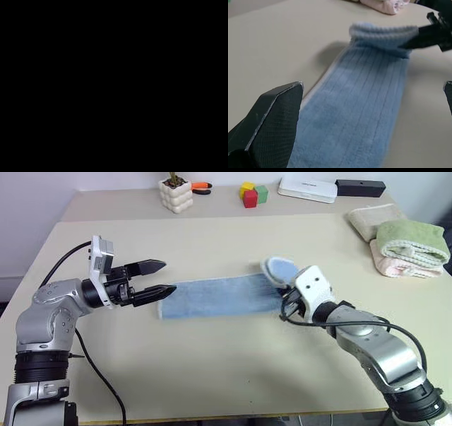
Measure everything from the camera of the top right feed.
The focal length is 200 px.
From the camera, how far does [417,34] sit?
31.5 centimetres

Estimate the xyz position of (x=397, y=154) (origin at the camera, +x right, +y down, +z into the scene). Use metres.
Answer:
(0.062, 0.076, 0.219)

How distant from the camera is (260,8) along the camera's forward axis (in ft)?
1.60

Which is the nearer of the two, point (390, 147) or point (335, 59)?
point (390, 147)

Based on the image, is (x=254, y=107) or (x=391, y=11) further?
(x=391, y=11)

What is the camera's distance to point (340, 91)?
0.894 feet

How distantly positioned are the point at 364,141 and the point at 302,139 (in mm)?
64

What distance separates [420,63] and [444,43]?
0.07m

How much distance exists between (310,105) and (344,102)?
4.3 cm

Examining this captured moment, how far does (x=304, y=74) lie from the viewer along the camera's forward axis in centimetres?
30.5

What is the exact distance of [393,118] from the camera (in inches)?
10.18

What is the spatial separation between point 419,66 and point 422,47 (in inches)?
2.24

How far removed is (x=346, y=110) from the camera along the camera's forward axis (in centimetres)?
24.8

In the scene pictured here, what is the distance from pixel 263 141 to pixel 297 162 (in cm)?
13.4

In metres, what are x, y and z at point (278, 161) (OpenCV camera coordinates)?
(-0.022, 0.027, 0.075)

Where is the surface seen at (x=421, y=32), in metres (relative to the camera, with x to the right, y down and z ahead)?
(0.132, -0.084, 0.313)

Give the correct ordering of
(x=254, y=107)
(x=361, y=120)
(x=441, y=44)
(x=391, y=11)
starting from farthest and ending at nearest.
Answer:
(x=391, y=11), (x=441, y=44), (x=361, y=120), (x=254, y=107)

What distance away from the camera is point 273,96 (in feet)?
0.25

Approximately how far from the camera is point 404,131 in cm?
24.4

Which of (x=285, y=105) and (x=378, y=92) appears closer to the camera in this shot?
(x=285, y=105)

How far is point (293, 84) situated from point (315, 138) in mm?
127

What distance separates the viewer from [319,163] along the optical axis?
0.625ft

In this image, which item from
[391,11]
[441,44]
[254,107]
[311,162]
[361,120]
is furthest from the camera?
[391,11]
